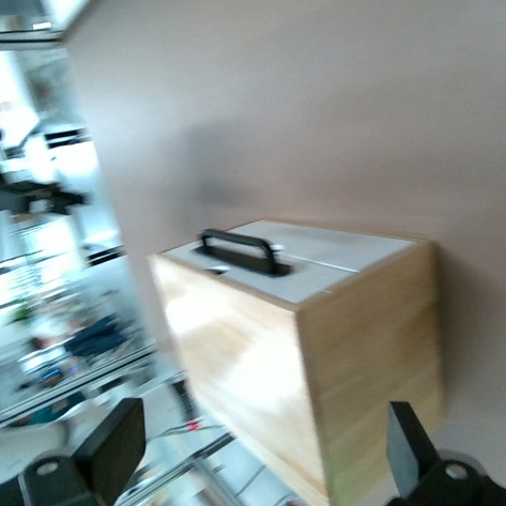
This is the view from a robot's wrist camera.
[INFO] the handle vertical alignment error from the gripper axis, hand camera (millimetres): up 17
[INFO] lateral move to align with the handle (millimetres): left 17
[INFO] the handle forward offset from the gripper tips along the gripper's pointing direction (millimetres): 290
